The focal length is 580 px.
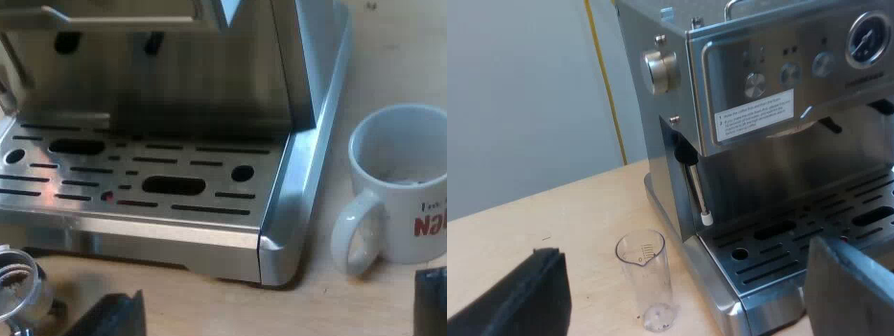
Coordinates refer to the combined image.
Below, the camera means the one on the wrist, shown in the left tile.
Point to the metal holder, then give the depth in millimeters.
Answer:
(5, 289), 470 millimeters

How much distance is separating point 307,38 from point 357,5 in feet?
0.853

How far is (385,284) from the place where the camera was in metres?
0.443

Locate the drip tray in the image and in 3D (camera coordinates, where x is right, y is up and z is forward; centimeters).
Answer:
(122,181), at (-8.5, -1.2, 50.4)

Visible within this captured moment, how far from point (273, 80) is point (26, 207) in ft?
0.765

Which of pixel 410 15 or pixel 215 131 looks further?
pixel 410 15

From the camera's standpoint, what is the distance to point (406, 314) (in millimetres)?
422

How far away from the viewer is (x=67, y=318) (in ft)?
1.621

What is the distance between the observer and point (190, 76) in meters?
0.498

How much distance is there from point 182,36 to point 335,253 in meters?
0.207

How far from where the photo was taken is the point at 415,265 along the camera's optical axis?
447mm

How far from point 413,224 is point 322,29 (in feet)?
0.634

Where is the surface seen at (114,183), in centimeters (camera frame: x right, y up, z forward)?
(-9.2, -1.3, 50.5)

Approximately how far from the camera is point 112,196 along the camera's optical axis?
0.496 m

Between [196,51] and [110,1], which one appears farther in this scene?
[196,51]

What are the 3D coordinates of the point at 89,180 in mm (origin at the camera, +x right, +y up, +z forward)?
(-114, -11, 514)

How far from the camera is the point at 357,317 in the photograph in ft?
1.414

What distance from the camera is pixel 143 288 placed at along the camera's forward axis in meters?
0.494

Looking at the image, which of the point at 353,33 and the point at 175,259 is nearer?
the point at 175,259

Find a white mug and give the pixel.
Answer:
[410,186]
